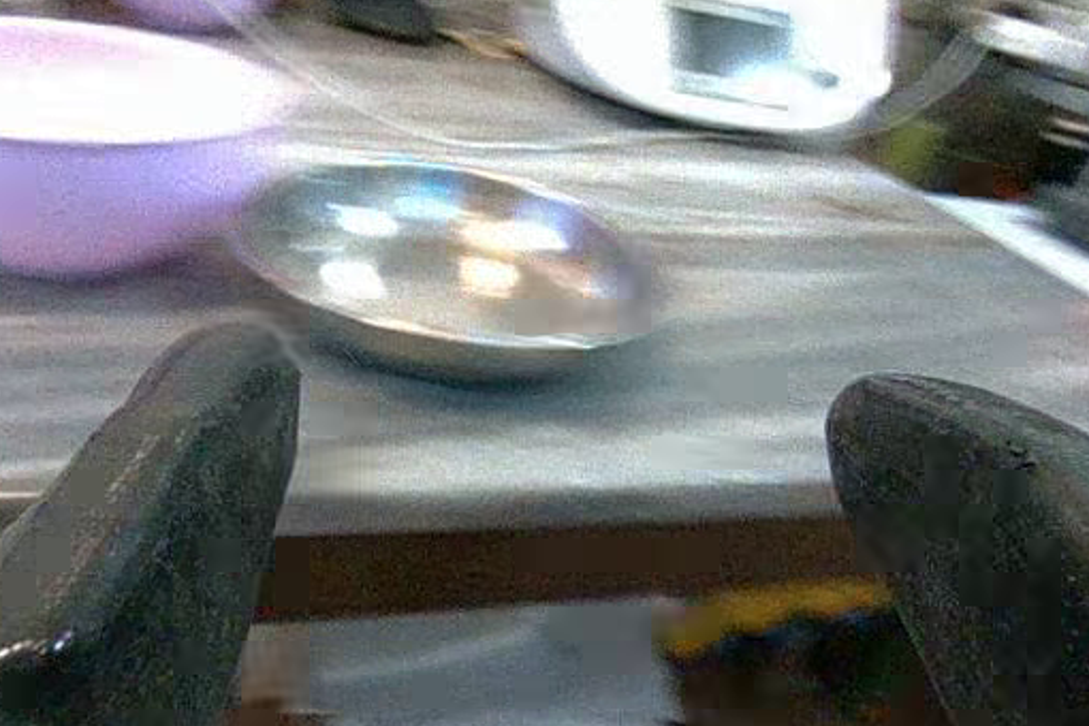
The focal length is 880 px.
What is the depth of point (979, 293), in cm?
50.5
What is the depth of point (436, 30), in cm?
76.6
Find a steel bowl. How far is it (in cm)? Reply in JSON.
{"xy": [447, 265], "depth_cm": 36.9}
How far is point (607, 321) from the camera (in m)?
0.354
